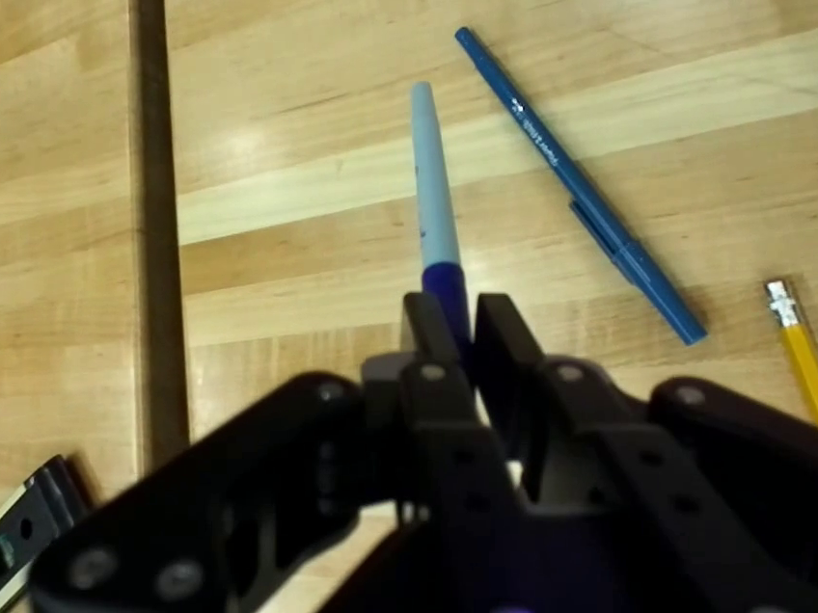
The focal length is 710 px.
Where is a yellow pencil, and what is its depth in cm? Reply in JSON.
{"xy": [782, 303], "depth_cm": 22.7}
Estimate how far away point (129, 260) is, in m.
0.387
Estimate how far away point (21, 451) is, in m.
0.420
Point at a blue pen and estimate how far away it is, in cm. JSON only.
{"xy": [624, 250], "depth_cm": 25.1}
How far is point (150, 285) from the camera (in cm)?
38.4
